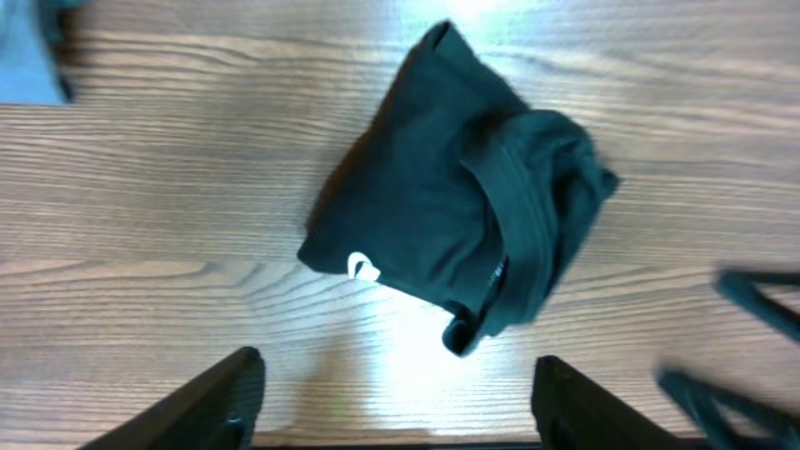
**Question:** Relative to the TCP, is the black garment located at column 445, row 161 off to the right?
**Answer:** Yes.

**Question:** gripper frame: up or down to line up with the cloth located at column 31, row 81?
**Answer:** Up.

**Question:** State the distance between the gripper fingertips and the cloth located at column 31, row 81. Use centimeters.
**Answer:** 25.1 centimetres.

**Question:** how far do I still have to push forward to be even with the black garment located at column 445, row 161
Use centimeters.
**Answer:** 16.8 centimetres.

